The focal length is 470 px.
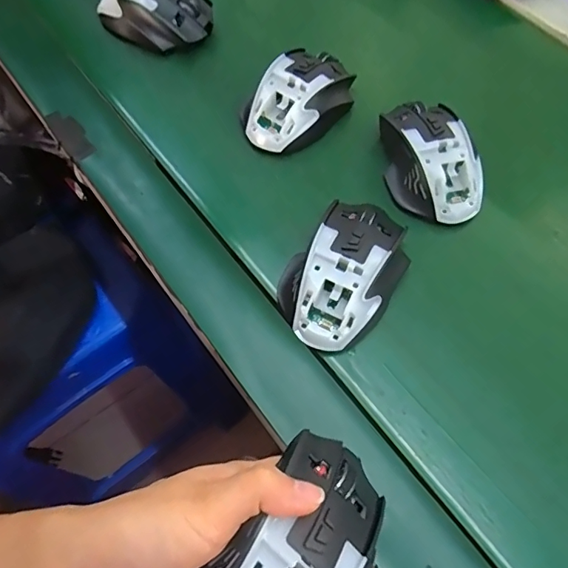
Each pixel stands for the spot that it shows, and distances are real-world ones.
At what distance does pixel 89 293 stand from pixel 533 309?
458mm

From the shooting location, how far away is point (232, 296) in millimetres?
338

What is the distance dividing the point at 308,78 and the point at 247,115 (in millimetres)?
59

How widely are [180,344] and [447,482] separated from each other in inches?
15.80

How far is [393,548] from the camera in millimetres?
264

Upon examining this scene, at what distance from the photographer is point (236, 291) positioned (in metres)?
0.339

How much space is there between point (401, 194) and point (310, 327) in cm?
13.6

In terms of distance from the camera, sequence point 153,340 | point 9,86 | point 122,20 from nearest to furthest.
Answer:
point 122,20 < point 153,340 < point 9,86

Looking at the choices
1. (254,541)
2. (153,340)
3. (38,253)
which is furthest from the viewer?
(153,340)

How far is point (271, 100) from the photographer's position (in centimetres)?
39.6

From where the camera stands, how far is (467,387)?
1.080ft

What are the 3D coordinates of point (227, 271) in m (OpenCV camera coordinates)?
(-0.042, -0.010, 0.347)

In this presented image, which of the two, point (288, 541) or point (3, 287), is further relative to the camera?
point (3, 287)

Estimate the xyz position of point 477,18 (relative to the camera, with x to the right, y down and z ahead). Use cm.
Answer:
(21.9, -30.0, 53.3)

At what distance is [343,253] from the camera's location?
12.42 inches

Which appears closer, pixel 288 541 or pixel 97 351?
pixel 288 541

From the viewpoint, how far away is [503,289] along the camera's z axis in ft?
1.198

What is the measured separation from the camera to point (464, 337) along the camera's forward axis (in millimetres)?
349

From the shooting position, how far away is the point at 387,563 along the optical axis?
0.262 m

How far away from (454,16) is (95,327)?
1.842ft

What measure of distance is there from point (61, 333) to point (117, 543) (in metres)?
0.374

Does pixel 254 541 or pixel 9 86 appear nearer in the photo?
pixel 254 541

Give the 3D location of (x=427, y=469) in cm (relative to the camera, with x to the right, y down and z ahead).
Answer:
(8.8, 11.4, 29.1)
